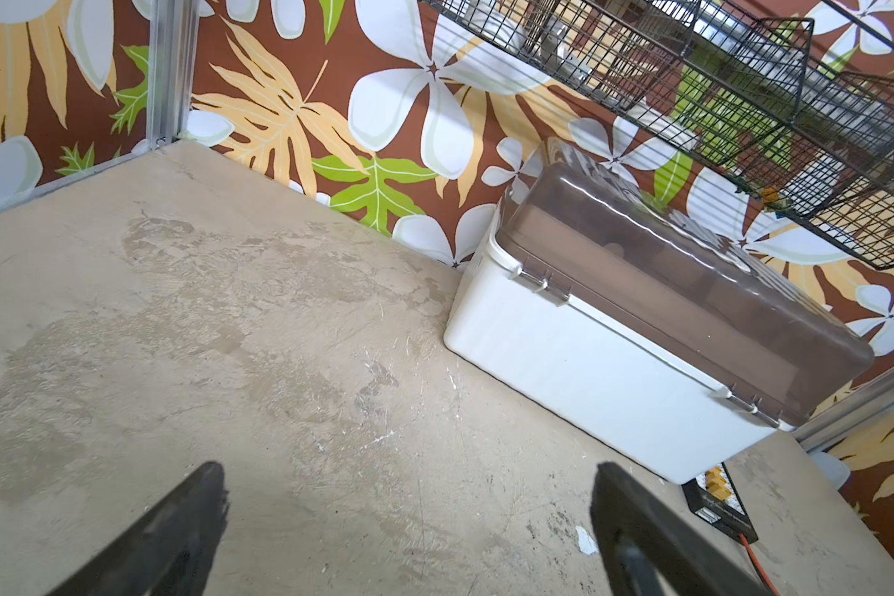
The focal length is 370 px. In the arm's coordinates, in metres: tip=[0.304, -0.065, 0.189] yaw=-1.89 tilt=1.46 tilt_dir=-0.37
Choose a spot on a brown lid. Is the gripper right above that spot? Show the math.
Brown lid: pixel (671, 279)
Where the gripper would land: below the picture
Offset right in the picture ≈ 0.248 m
Offset up in the picture ≈ 0.217 m
Picture right, in the arm's axes = (cos(yaw), sin(yaw)) = (cos(-1.89), sin(-1.89)) = (-0.314, -0.949)
Picture up, in the arm's axes = (-sin(yaw), cos(yaw)) = (0.949, -0.314)
Move = offset right × picture right + offset up × picture up = 0.248 × (-0.314, -0.949) + 0.217 × (0.949, -0.314) = (0.128, -0.303) m
New position = tip + move = (0.304, -0.065) + (0.128, -0.303) = (0.432, -0.368) m
Distance to move = √(0.128² + (-0.303)²) = 0.329 m
Lined up (within 0.02 m)? 0.329 ≥ 0.02, so no
